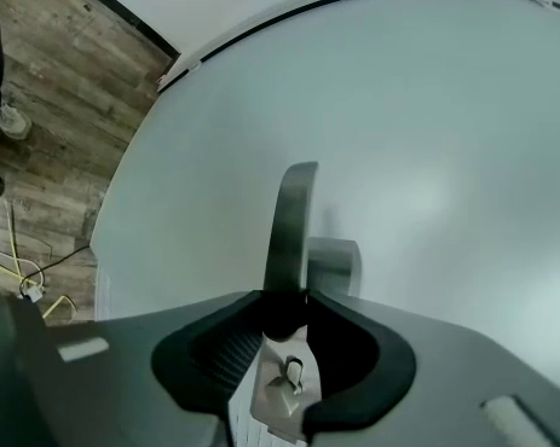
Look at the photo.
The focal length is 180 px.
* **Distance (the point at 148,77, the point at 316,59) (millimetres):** 1017
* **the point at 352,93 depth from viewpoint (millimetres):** 225
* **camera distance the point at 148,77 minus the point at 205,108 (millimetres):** 266
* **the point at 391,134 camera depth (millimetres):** 188
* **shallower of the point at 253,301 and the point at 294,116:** point at 253,301
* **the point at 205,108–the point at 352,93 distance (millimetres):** 401
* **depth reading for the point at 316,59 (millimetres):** 281
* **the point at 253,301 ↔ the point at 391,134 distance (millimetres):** 233
